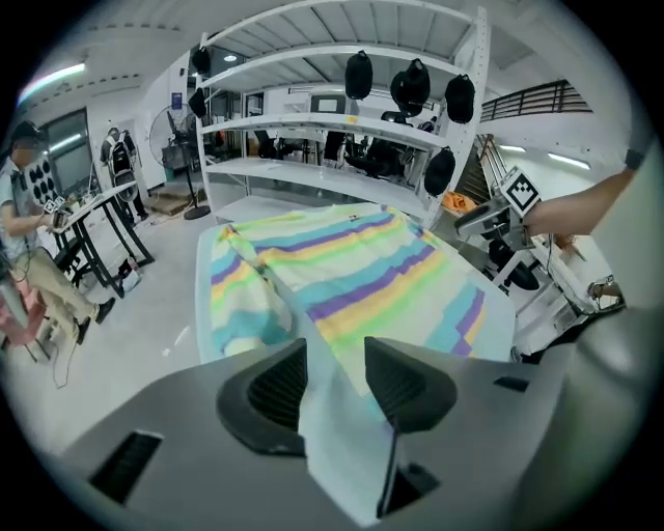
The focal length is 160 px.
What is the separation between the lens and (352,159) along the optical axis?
1.605m

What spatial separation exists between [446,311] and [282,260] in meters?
0.315

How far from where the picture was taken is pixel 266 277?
25.0cm

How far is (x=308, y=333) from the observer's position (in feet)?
0.628

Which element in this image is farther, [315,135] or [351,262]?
[315,135]

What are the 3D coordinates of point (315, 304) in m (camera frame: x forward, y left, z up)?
(0.224, 0.025, -0.059)

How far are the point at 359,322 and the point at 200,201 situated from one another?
121.29 inches

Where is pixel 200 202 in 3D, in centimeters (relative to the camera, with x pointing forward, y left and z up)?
(200.8, 215.2, 100.6)

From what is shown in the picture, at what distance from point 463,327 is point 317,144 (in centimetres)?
258.3

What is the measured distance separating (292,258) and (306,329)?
14.4 cm

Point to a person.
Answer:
(26,239)

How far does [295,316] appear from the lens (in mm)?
205

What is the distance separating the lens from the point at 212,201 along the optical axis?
1.387 metres

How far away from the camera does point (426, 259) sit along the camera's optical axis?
0.353 meters

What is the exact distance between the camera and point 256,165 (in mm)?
1154

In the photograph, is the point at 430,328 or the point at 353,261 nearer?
the point at 430,328

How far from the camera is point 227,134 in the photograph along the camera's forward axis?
12.310 ft

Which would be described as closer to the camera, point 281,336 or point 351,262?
point 281,336
